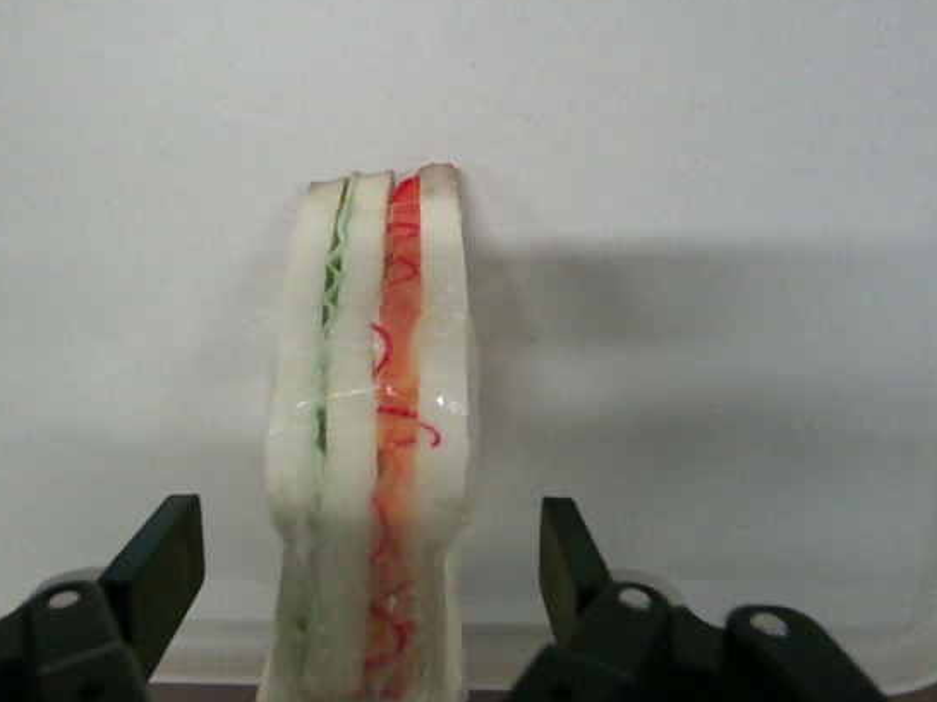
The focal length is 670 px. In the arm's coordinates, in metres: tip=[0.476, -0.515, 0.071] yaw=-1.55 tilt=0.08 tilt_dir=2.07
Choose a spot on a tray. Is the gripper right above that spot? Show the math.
Tray: pixel (689, 90)
Spot straight below the gripper: (375, 513)
Offset right in the picture: about 0.088 m
Offset up in the picture: about 0.105 m
Picture right, in the arm's axes = (cos(yaw), sin(yaw)) = (cos(-1.55), sin(-1.55)) = (0.021, -1.000)
Picture up, in the arm's axes = (-sin(yaw), cos(yaw)) = (1.000, 0.021)
Move = offset right * picture right + offset up * picture up = 0.088 * (0.021, -1.000) + 0.105 * (1.000, 0.021) = (0.107, -0.086) m
Goal = tip + move = (0.476, -0.515) + (0.107, -0.086) = (0.583, -0.601) m
Length of the move = sqrt(0.107^2 + (-0.086)^2) = 0.137 m
Lined up (within 0.02 m)? 0.137 >= 0.02, so no
